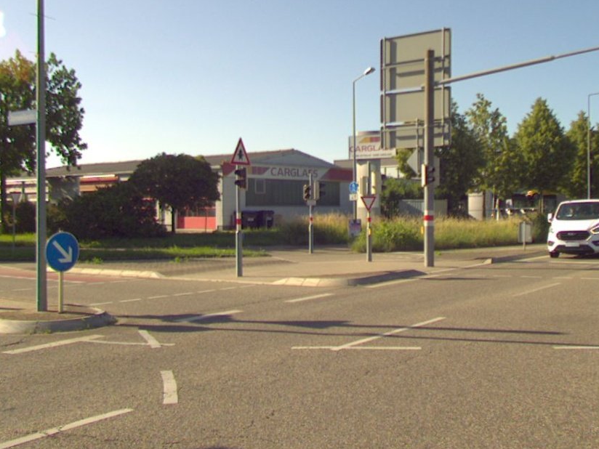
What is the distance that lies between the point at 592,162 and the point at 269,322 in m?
60.8

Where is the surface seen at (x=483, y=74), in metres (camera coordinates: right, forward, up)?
(5.13, 20.15, 4.06)

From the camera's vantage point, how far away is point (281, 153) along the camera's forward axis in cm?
5367

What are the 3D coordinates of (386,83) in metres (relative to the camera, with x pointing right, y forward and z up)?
(2.71, 22.50, 4.25)

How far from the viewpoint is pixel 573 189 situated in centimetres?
6691

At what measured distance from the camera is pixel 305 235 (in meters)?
36.7

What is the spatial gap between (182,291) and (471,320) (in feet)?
24.8

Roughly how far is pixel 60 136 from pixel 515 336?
3670cm

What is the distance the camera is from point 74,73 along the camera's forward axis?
137 ft

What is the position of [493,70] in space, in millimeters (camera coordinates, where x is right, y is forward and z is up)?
(5347, 20021, 4122)

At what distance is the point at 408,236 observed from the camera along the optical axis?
32453 millimetres

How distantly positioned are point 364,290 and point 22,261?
19.6 meters

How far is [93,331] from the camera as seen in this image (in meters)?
10.6

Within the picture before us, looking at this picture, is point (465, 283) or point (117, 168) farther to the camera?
point (117, 168)

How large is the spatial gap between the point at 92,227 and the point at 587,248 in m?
24.2

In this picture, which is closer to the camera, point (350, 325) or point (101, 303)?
point (350, 325)

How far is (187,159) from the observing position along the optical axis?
39.9 m

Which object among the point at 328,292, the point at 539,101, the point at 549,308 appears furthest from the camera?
the point at 539,101

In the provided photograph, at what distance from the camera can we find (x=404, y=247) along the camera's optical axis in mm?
32542

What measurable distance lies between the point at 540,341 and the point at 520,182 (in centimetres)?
4122

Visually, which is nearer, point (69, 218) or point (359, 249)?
point (359, 249)

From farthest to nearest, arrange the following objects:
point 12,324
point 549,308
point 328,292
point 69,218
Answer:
1. point 69,218
2. point 328,292
3. point 549,308
4. point 12,324

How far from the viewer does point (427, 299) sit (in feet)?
44.2
